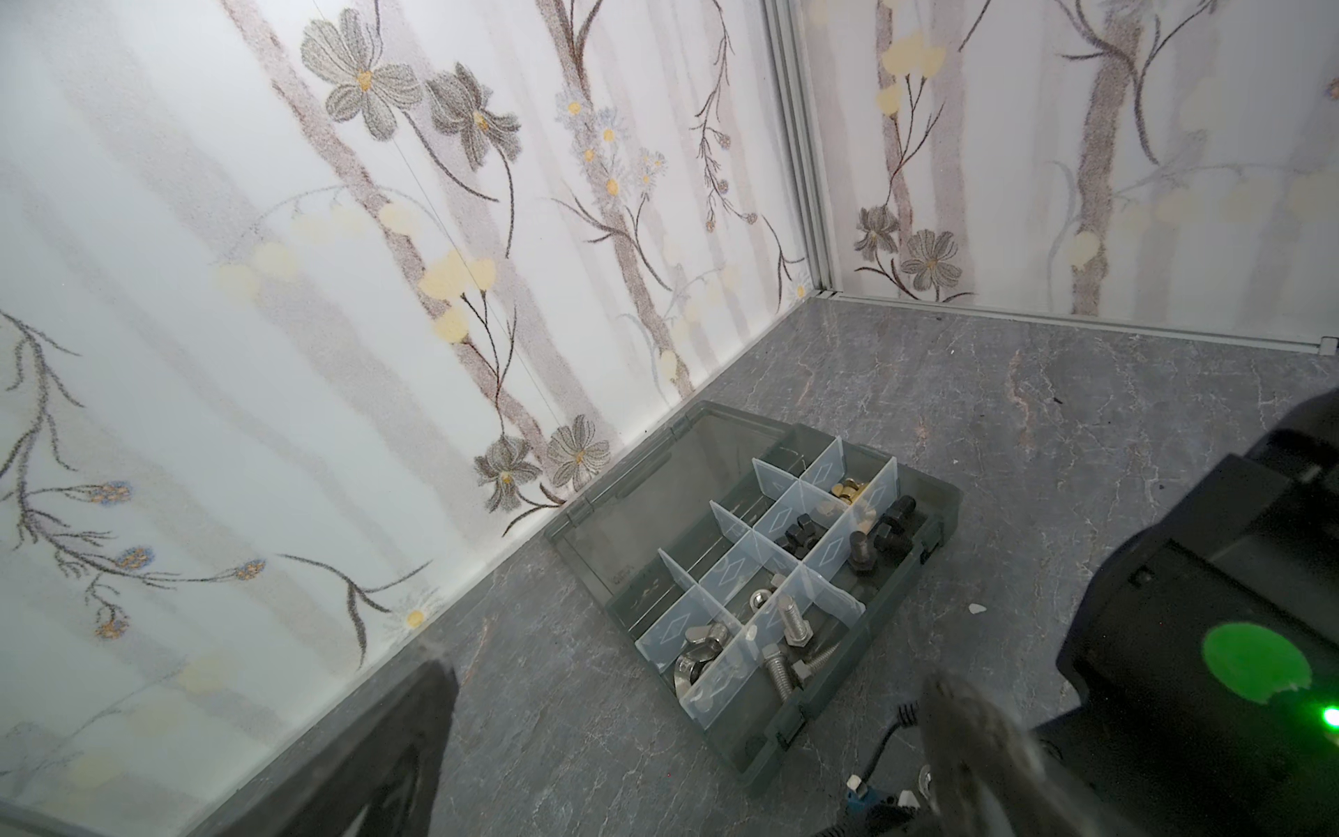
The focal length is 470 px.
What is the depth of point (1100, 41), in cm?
52.3
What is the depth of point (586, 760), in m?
0.402
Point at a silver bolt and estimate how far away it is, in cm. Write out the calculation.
Pixel: (797, 629)
Edges: (788, 595), (801, 646)
Apparent size = sqrt((801 - 788)**2 + (646 - 595)**2) = 53 px
Physical size ~ 4.7 cm
Distance = focal length * physical size / apparent size = 470 * 4.7 / 53 = 41.7 cm
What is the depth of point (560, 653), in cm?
49.2
